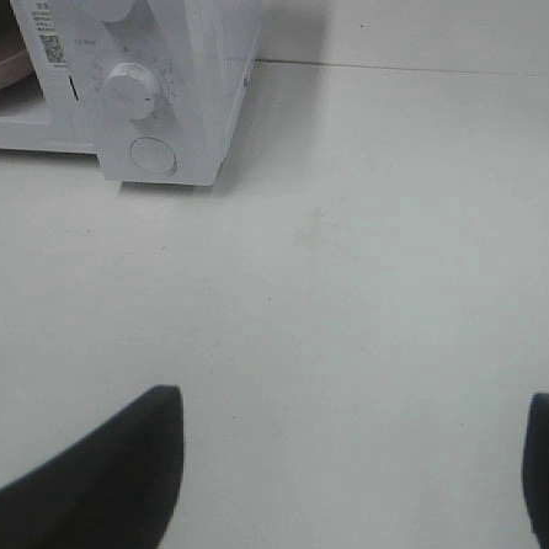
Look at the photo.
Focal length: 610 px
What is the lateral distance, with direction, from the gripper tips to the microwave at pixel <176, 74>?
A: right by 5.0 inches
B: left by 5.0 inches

B: left by 5.0 inches

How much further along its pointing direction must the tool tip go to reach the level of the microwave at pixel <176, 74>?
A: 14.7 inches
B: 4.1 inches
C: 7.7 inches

A: 14.7 inches

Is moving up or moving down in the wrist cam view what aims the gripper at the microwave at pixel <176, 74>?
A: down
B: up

B: up

